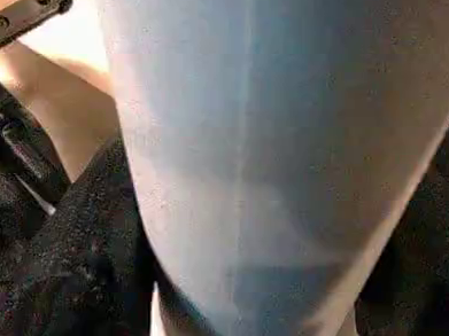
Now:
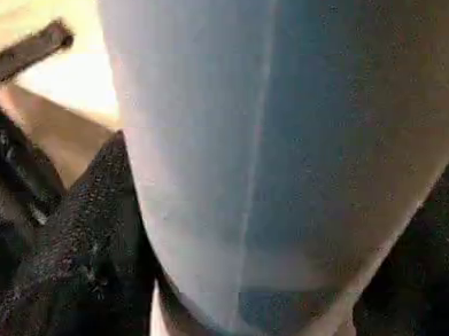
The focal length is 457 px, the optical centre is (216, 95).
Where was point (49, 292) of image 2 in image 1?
on the gripper
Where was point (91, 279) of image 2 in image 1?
on the gripper
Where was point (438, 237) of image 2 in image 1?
on the gripper
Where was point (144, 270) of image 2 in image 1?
on the gripper
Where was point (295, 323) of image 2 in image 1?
on the gripper
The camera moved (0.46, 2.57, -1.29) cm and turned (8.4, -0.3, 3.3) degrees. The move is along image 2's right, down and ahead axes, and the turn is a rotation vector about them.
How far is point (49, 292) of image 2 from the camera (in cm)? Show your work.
Match in image 1: it moves with the camera, so can't triangulate
Estimated depth ≈ 6.0 cm
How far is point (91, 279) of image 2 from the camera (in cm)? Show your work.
Match in image 1: it moves with the camera, so can't triangulate
Estimated depth ≈ 6.3 cm
